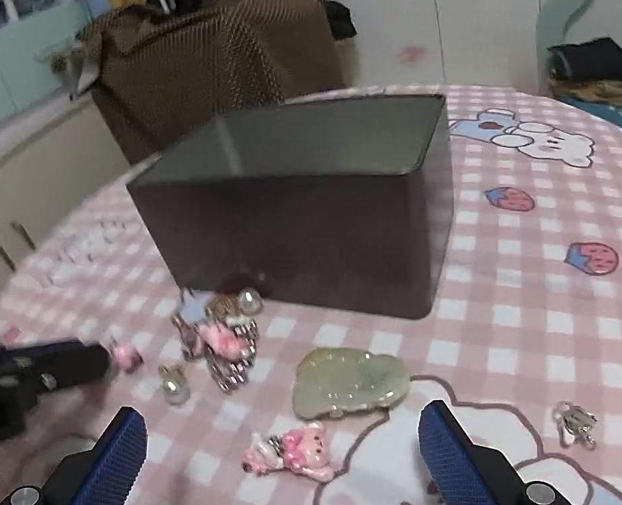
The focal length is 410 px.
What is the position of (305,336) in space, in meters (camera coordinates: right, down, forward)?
(-0.002, 0.036, 0.179)

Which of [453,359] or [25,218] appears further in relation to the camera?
[25,218]

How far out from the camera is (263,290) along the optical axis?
7.92 inches

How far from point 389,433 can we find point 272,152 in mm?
122

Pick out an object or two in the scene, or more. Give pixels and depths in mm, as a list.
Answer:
- pale green jade-like clip (346, 385): 143 mm
- small silver earring (577, 422): 115 mm
- small pink charm (294, 450): 131 mm

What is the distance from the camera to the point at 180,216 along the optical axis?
0.190 m

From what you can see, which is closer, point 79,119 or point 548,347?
point 548,347

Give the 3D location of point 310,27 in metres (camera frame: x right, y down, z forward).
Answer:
(0.010, -0.620, 1.019)

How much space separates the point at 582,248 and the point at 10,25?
1200 millimetres

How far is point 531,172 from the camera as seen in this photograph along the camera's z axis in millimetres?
251

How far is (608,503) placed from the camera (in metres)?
0.088

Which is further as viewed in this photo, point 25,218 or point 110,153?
point 110,153

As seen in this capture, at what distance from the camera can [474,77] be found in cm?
143.1

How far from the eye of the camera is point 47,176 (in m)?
0.796

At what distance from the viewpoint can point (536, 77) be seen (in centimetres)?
134.5

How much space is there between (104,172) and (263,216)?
3.207 ft

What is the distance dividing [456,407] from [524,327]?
0.161ft

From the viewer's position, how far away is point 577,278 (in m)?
0.169
